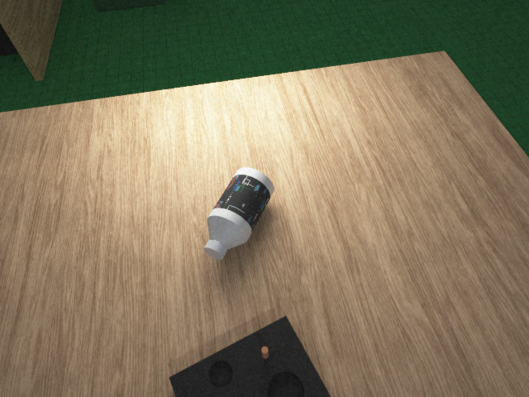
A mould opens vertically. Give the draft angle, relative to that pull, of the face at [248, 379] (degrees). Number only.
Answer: 90
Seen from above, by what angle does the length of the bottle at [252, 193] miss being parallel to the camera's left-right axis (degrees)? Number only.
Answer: 66
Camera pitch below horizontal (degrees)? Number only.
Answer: 55
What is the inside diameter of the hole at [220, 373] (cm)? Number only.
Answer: 3
